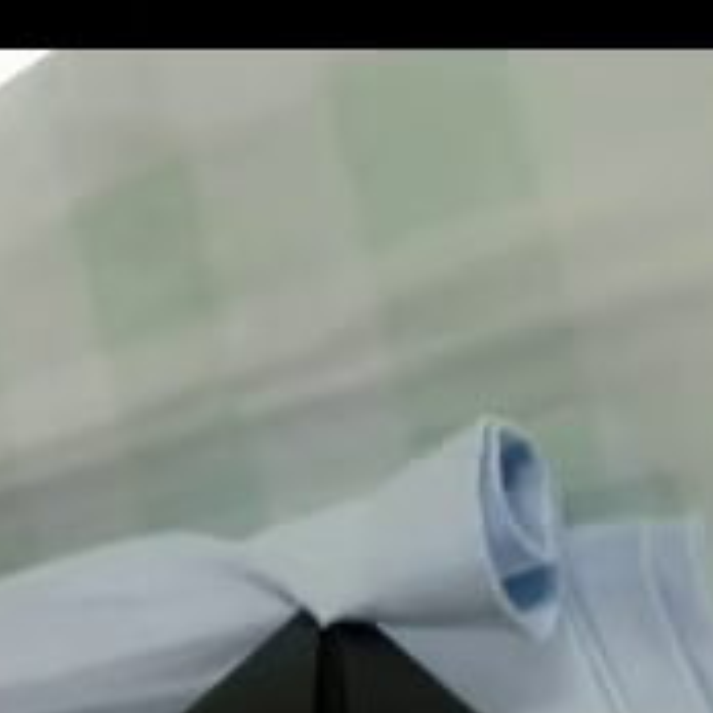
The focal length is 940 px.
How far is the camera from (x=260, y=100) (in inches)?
8.07

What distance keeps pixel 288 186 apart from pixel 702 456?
9.9 cm

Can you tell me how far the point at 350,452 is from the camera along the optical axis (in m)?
0.200

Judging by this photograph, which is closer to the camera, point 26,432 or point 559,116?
point 559,116

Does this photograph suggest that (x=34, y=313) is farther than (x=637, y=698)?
Yes

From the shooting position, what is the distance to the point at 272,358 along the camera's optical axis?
0.680 feet

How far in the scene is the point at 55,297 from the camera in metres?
0.237

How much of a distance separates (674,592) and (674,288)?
55mm

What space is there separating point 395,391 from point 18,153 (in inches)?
4.67

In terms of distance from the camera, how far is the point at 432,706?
137 mm

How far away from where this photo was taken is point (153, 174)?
220mm

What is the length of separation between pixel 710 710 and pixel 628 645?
0.017m

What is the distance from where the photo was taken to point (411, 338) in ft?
0.630

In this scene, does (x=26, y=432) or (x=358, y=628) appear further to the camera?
(x=26, y=432)

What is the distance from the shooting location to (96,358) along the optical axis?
0.232 metres

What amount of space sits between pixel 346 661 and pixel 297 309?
78mm

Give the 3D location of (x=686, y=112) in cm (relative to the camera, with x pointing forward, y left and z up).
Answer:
(16.6, -5.5, 4.1)

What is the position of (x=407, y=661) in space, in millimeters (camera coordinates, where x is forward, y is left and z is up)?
(154, -9, -51)

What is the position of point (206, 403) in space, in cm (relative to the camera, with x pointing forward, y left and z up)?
(21.7, 3.5, -1.1)

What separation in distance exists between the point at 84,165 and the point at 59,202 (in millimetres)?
12

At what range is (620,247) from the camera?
6.76 inches
